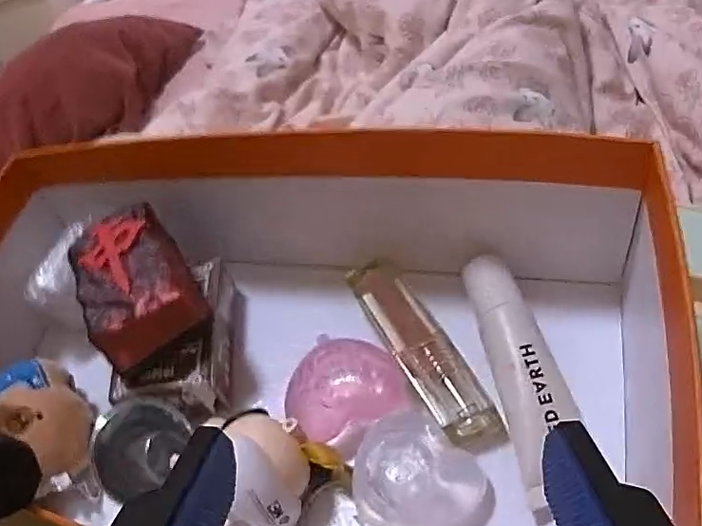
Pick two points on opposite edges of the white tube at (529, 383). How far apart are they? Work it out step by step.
Real size ≈ 2.0 cm
Edge pixels: (499, 393), (562, 374)
Apparent size = √((562 − 499)² + (393 − 374)²) = 66 px
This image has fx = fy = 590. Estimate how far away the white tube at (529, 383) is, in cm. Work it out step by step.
Distance from the camera = focal length × real size ÷ apparent size = 590 × 2.0 ÷ 66 = 17.9 cm
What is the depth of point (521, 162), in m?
0.165
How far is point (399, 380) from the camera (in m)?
0.179
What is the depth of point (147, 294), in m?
0.172
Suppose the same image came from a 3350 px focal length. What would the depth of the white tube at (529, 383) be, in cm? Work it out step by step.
Distance from the camera = focal length × real size ÷ apparent size = 3350 × 2.0 ÷ 66 = 101.5 cm
